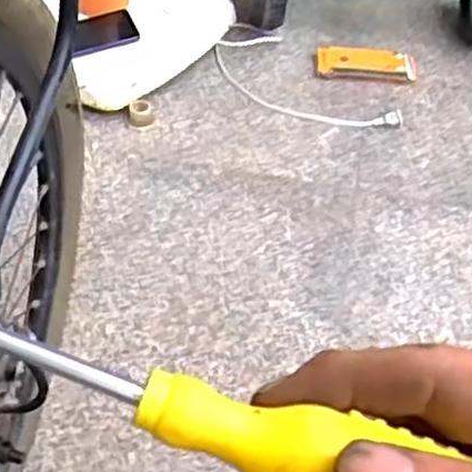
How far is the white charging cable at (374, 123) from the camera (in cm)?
127.0
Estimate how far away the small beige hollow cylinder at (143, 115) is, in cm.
120.3
